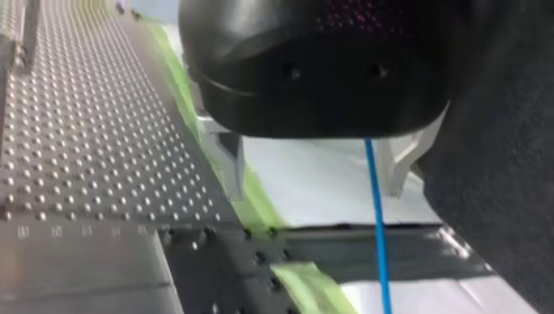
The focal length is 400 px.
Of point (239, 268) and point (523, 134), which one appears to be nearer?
point (239, 268)

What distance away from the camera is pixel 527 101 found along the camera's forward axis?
506mm

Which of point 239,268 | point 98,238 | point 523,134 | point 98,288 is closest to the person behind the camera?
point 98,288

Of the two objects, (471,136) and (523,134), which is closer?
(523,134)

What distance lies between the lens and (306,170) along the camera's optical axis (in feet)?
1.753

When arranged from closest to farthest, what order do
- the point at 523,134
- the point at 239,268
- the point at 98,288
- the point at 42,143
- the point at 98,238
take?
1. the point at 98,288
2. the point at 98,238
3. the point at 239,268
4. the point at 42,143
5. the point at 523,134

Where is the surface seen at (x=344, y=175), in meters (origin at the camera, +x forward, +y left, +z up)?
(0.573, -0.091, -0.010)

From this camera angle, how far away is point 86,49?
572 millimetres

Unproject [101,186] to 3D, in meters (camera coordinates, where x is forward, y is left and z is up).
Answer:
(0.341, 0.154, -0.015)

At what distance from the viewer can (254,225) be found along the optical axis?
0.382 meters

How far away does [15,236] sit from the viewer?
0.266 m

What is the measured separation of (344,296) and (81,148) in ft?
0.904

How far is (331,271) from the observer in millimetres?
373

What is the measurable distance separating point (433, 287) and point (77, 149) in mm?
382

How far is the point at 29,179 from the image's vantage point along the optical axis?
0.314 meters

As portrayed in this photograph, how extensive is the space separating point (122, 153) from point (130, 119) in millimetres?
74

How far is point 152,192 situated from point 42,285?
0.428ft

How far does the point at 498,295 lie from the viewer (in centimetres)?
46.9

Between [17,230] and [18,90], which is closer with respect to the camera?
[17,230]

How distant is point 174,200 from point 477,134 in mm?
440

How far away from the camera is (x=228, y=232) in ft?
1.177

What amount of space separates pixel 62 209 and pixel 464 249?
48.2cm

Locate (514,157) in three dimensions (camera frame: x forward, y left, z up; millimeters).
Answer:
(527, -307, 15)
